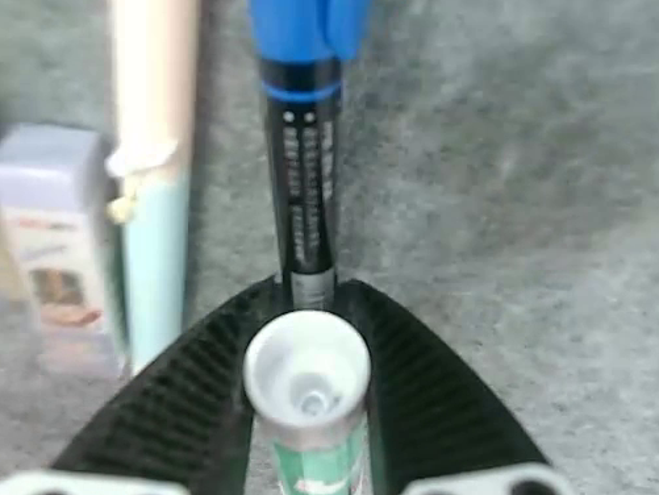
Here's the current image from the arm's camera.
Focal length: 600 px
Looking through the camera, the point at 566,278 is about 0.134 m away.
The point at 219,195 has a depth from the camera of 0.122 m.
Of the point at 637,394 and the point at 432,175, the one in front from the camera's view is the point at 432,175.
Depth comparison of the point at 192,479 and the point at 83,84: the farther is the point at 83,84.
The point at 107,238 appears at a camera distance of 0.124 m.
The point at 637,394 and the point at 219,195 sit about 0.124 m from each other.
